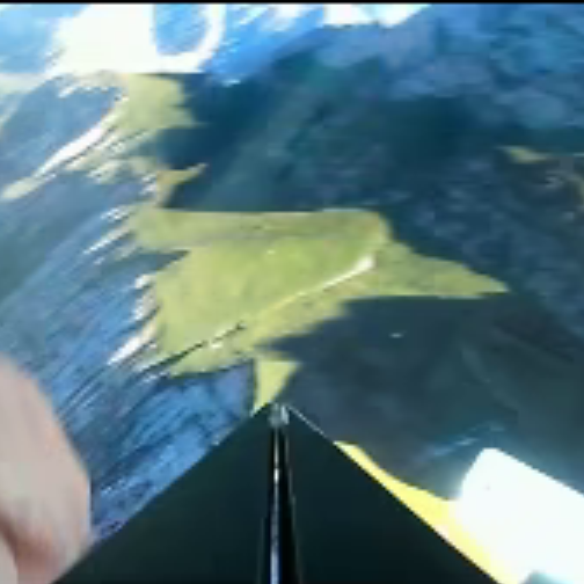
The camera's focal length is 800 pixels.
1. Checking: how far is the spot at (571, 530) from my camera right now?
51.1 cm.
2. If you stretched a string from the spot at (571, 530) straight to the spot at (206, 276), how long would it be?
32.8 cm.
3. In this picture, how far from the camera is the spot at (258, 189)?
69.0 cm.
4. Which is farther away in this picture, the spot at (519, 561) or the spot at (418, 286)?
The spot at (418, 286).
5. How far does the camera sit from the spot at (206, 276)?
64.4 cm.
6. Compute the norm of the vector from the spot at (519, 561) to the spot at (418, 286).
21.7 cm.
